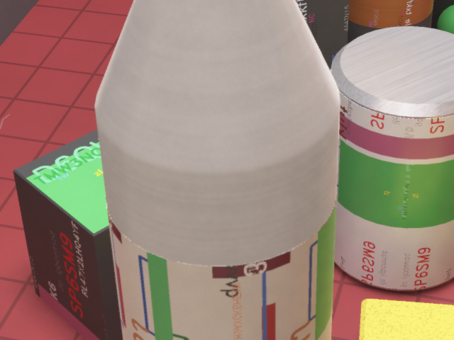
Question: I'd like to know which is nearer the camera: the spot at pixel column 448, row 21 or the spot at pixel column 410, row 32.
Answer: the spot at pixel column 410, row 32

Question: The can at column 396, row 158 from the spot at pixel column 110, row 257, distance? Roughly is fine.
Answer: 0.13 m

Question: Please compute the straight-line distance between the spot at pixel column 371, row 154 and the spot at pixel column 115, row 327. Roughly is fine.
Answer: 0.14 m

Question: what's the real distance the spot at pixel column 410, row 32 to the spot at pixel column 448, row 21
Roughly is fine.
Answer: 0.19 m

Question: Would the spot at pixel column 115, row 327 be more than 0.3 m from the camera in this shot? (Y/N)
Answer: Y

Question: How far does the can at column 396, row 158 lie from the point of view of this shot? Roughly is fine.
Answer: 0.49 m

